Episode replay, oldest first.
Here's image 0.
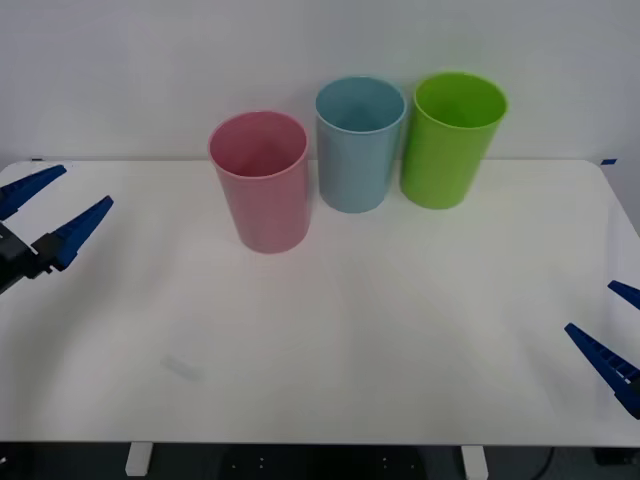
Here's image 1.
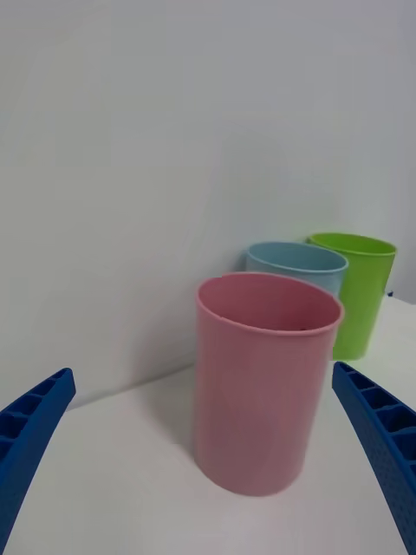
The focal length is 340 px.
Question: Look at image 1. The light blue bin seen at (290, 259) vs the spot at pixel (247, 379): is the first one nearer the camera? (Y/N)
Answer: N

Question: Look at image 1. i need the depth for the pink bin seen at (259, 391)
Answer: 33.8 centimeters

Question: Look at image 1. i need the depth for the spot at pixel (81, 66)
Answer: 38.4 centimeters

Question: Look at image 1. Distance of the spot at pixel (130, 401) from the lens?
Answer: 53.2 centimeters

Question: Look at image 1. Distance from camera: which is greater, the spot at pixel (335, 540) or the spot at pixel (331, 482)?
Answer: the spot at pixel (331, 482)

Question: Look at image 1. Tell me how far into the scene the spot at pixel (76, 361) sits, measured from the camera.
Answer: 49.3 centimeters

